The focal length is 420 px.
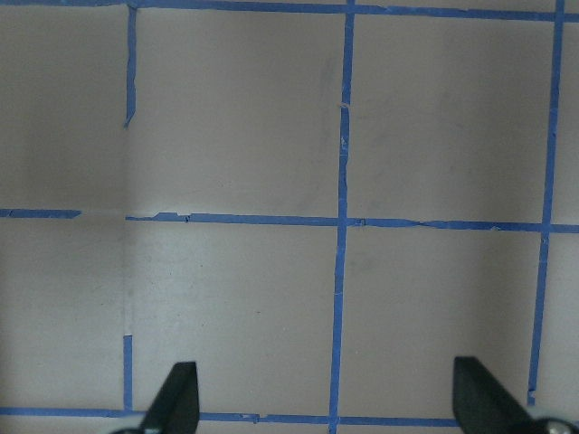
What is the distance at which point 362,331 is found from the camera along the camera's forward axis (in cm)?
49.7

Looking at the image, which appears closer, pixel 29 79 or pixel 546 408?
pixel 29 79

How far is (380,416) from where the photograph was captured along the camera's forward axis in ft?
1.66

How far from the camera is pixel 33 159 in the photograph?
0.48m

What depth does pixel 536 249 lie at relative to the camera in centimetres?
49.2

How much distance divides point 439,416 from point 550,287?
203mm

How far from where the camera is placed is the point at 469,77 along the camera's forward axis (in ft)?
1.57

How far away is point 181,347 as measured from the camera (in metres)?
0.50

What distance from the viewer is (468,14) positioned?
0.47m

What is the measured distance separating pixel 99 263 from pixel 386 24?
1.402 ft

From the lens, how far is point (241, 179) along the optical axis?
0.48 metres

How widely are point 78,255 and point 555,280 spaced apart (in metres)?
0.56

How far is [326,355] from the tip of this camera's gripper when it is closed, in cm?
35.6

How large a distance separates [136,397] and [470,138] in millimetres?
496

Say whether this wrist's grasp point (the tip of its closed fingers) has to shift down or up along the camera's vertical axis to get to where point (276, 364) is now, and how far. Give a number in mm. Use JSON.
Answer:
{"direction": "down", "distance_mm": 118}

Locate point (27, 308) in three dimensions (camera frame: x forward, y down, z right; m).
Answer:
(0.493, 0.108, -0.310)

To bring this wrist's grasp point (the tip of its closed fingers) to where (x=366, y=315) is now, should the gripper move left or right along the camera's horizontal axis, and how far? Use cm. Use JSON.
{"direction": "right", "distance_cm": 7.7}

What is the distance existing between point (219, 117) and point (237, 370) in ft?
0.97

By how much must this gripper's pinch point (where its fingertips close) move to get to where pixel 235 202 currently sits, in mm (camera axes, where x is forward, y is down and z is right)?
(325, -74, -76)

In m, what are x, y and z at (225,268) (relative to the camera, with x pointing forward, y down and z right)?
(0.491, 0.060, -0.077)

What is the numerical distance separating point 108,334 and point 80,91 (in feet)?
0.92

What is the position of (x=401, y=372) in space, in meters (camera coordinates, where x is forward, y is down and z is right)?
(0.501, 0.186, 0.131)

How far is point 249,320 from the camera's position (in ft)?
1.62
